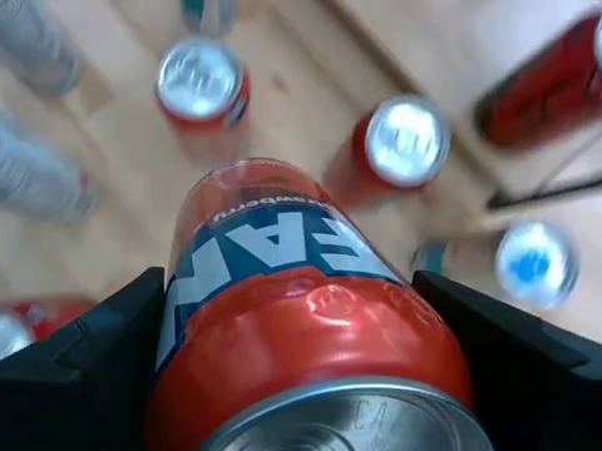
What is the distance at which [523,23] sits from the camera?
0.378 meters

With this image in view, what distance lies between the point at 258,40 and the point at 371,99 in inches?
4.94

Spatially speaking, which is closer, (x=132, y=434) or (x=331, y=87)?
(x=132, y=434)

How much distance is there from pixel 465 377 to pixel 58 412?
6.5cm

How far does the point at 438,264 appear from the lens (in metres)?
0.387

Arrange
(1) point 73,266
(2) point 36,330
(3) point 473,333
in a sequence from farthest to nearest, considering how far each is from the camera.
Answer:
(1) point 73,266 → (2) point 36,330 → (3) point 473,333

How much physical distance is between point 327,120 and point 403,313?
0.346m

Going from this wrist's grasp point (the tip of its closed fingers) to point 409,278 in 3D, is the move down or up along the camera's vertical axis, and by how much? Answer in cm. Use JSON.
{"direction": "down", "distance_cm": 3.1}

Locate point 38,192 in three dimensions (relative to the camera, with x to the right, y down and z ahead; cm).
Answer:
(-17.3, -2.2, 25.3)

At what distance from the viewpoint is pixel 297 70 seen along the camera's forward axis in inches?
15.67

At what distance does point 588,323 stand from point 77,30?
0.559 metres

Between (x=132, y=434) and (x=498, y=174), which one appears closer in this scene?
(x=132, y=434)

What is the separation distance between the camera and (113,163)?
0.367m

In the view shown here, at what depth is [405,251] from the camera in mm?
386

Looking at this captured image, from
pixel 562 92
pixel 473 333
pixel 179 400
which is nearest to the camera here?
pixel 179 400

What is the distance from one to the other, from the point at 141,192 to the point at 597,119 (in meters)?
0.349

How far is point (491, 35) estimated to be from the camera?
37.3cm

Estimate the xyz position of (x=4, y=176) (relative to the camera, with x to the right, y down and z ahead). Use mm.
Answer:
(-169, -28, 217)

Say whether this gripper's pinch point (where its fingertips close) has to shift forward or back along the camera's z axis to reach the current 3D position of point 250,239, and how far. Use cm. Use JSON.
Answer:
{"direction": "back", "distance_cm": 2.6}

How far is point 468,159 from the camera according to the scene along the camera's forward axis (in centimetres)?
40.3

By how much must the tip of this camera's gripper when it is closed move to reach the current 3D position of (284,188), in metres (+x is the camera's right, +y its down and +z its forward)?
(-0.006, -0.028, 0.004)

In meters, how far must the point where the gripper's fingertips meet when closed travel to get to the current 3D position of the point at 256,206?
0.027

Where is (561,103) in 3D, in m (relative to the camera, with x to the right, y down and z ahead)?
(0.163, -0.077, 0.268)

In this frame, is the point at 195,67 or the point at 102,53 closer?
the point at 195,67

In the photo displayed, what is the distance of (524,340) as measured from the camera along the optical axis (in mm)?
71

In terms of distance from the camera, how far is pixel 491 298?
0.292 feet

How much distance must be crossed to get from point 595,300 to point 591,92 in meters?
0.231
